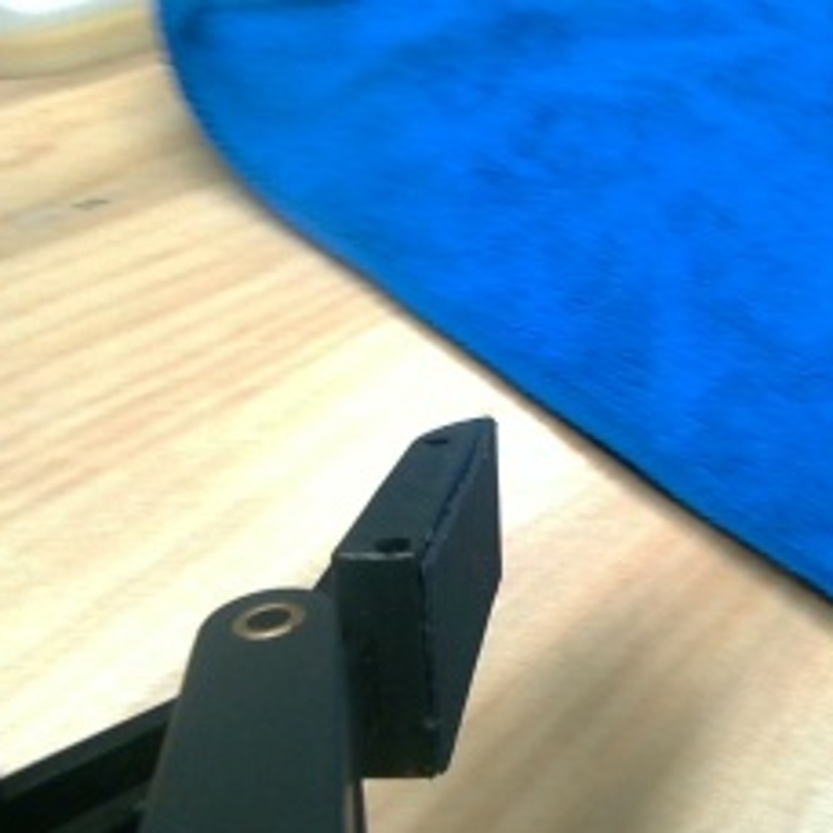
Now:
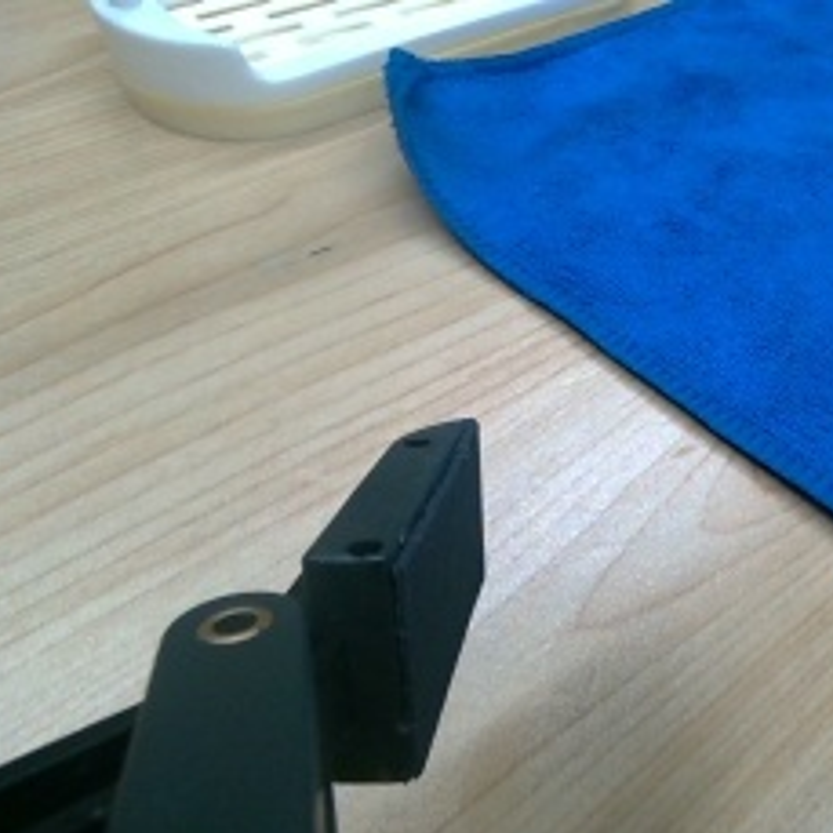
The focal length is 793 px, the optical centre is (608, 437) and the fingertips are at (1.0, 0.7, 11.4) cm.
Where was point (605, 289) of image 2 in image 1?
[412, 242]
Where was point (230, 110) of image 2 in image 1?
out of view
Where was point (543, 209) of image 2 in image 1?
[347, 156]
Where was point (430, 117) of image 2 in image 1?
[216, 53]
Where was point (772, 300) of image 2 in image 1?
[589, 250]
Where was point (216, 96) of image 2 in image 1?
out of view
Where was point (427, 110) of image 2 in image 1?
[211, 46]
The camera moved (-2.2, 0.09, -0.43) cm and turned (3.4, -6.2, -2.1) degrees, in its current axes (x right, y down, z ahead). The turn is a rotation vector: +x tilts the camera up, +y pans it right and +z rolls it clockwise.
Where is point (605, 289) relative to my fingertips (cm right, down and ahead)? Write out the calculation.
In image 1: (412, 242)
Lens distortion: small
Without the rotation = (412, 242) rotated by (-3.4, 6.2, 2.1) degrees = (509, 289)
Shift in x = 509 - 605 = -96 px
Pixels from centre = 509 - 608 = -99 px
Depth = (focal length · move right - pixels from centre · move ahead) / shift = (793 · (-2.2) - (-99) · (-0.43)) / (-96) = (-1744.6 - 42.57) / (-96) = -1787.17 / (-96) = 18.6 cm
Right of the camera = (x - centre x) · depth / focal length = (605 - 608) · 18.6 / 793 = -0.1 cm
Down from the camera = (y - centre y) · depth / focal length = (289 - 437) · 18.6 / 793 = -3.5 cm
From the fingertips = (right, down, depth) - fingertips = (-0.1, -3.5, 18.6) - (1.0, 0.7, 11.4) = (-1.1, -4.2, 7.2) cm
Between the fingers? no
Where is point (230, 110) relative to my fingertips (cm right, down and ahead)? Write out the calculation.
In image 1: out of view, so can't triangulate
Depth ≈ 19.6 cm
Right of the camera = (x - centre x) · depth / focal length = (230 - 608) · 19.6 / 793 = -9.3 cm
Down from the camera = (y - centre y) · depth / focal length = (110 - 437) · 19.6 / 793 = -8.1 cm
From the fingertips = (right, down, depth) - fingertips = (-9.3, -8.1, 19.6) - (1.0, 0.7, 11.4) = (-10.3, -8.8, 8.2) cm
Between the fingers? no
